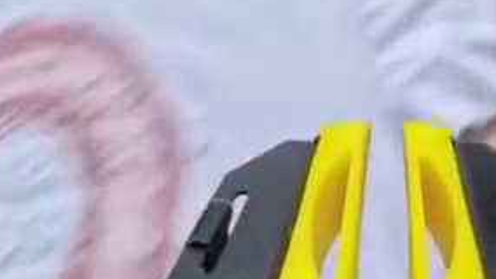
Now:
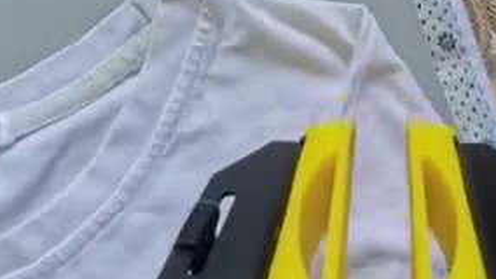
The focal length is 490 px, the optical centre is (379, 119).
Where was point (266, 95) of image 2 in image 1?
out of view
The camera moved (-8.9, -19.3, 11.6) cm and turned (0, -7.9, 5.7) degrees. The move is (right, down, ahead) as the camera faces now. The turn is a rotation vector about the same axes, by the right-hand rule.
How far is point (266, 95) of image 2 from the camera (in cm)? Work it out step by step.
Same point in image 1: out of view, so can't triangulate
Depth: about 24.7 cm
